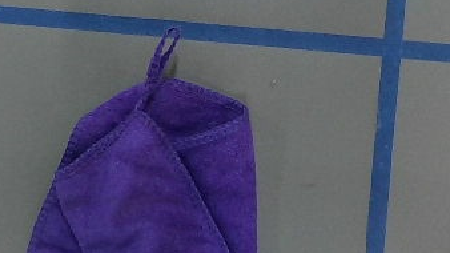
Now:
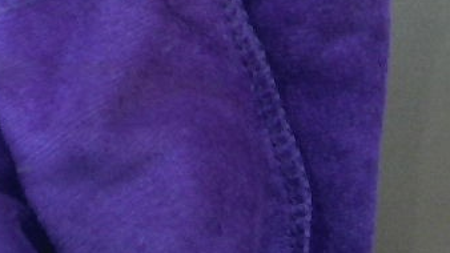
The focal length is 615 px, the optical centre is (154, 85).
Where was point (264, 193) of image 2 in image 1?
[201, 244]
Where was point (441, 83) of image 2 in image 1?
[290, 189]
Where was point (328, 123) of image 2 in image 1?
[232, 210]
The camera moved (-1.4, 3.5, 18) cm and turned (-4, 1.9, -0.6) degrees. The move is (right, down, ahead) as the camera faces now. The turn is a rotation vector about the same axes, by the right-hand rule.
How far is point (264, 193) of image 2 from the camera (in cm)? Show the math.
Match in image 1: (201, 244)
Lens distortion: small
Without the rotation = (201, 244) rotated by (4, -1.9, 0.6) degrees = (179, 199)
Disparity in x = 179 − 264 = -85 px
Pixels from centre = 179 − 154 = 25 px
Depth = (focal length × move right − pixels from centre × move ahead) / disparity = (615 × (-1.4) − 25 × 18) / (-85) = (-861 − 450) / (-85) = -1311 / (-85) = 15.4 cm
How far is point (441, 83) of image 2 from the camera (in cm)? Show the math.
Match in image 1: (290, 189)
Lens distortion: small
Without the rotation = (290, 189) rotated by (4, -1.9, 0.6) degrees = (267, 146)
Disparity in x = 267 − 441 = -174 px
Pixels from centre = 267 − 154 = 113 px
Depth = (focal length × move right − pixels from centre × move ahead) / disparity = (615 × (-1.4) − 113 × 18) / (-174) = (-861 − 2034) / (-174) = -2895 / (-174) = 16.6 cm
